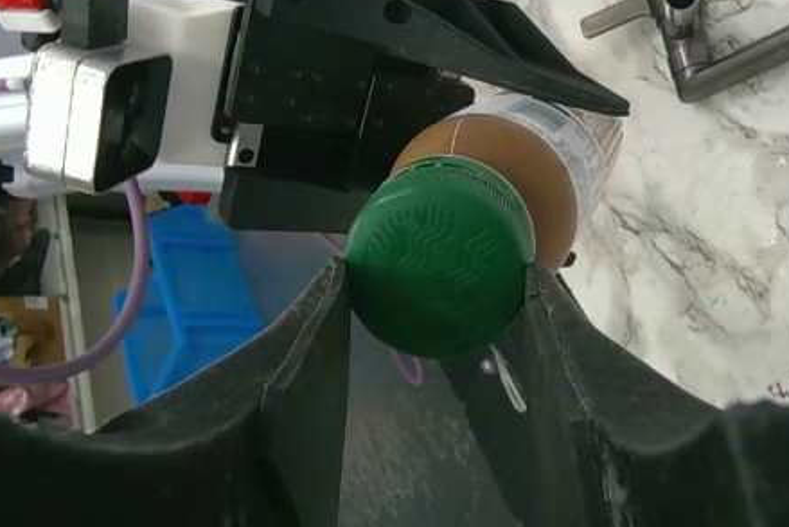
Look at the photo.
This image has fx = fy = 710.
Operator: What is the camera-frame offset (left/right, up/down, forward/back) of the green cap at (439, 252) relative to the bottle at (491, 195)? I need it in centimeters.
Robot: left by 1.0 centimeters, then down by 1.1 centimeters, then back by 0.5 centimeters
Operator: Is the green cap at (439, 252) narrow enough for the fingers, given they open to 7 centimeters?
a. Yes
b. No
Robot: a.
